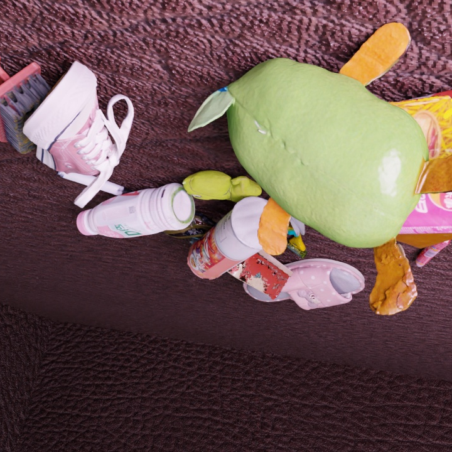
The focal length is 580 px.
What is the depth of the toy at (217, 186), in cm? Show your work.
Opposite edges: (182, 184), (262, 189)
Actual size across the view ≈ 10.7 cm
Size in the image = sqrt((262 - 182)^2 + (189 - 184)^2) = 80 px
Depth = focal length * actual size / size in the image = 580 * 10.7 / 80 = 77.6 cm
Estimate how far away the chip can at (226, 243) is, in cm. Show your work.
Opposite edges: (192, 271), (267, 201)
Actual size across the view ≈ 14.9 cm
Size in the image = sqrt((267 - 192)^2 + (271 - 201)^2) = 103 px
Depth = focal length * actual size / size in the image = 580 * 14.9 / 103 = 83.9 cm
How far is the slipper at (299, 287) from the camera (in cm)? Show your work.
Opposite edges: (247, 293), (363, 276)
Actual size across the view ≈ 23.0 cm
Size in the image = sqrt((363 - 247)^2 + (293 - 276)^2) = 117 px
Depth = focal length * actual size / size in the image = 580 * 23.0 / 117 = 114.0 cm
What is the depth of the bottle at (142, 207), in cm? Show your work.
Opposite edges: (76, 222), (194, 203)
Actual size across the view ≈ 18.0 cm
Size in the image = sqrt((194 - 76)^2 + (222 - 203)^2) = 120 px
Depth = focal length * actual size / size in the image = 580 * 18.0 / 120 = 87.0 cm
